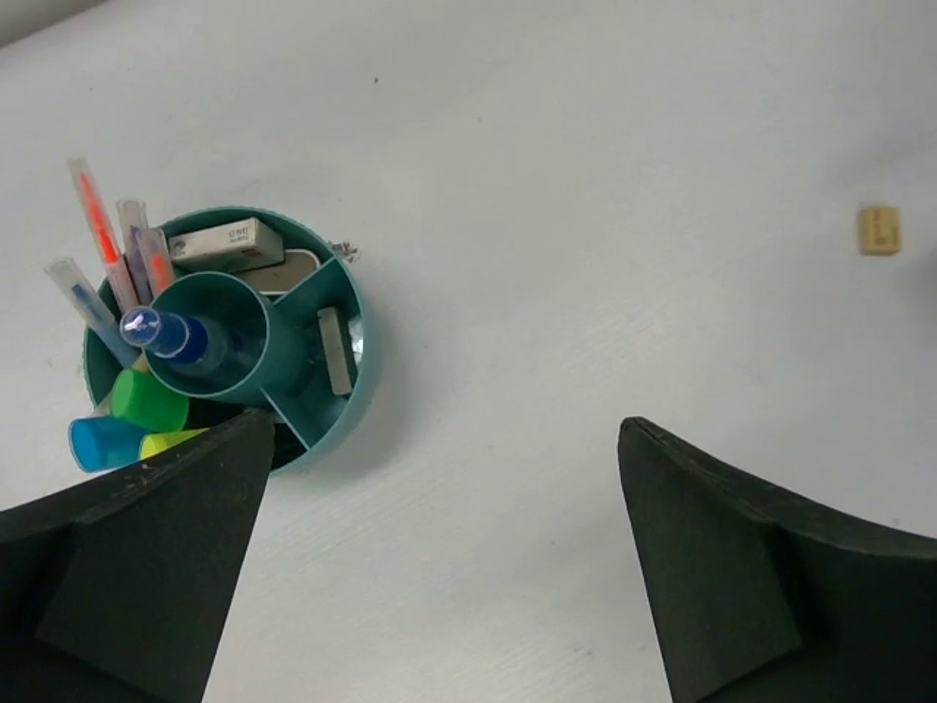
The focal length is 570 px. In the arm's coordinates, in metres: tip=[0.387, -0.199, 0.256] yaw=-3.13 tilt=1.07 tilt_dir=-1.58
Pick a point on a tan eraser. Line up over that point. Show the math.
Tan eraser: at (880, 220)
Spot straight below the gripper: (439, 452)
Error right in the picture ~ 0.309 m
Error up in the picture ~ 0.162 m
Picture right, in the arm's axes = (cos(yaw), sin(yaw)) = (cos(-3.13), sin(-3.13)) = (-1.000, -0.012)
Picture up, in the arm's axes = (-sin(yaw), cos(yaw)) = (0.012, -1.000)
Move = error right * picture right + error up * picture up = 0.309 * (-1.000, -0.012) + 0.162 * (0.012, -1.000) = (-0.307, -0.166) m
New position = tip + move = (0.387, -0.199) + (-0.307, -0.166) = (0.080, -0.365) m
Length of the move = sqrt((-0.307)**2 + (-0.166)**2) = 0.349 m
Already lined up (within 0.02 m)? 0.349 >= 0.02, so no
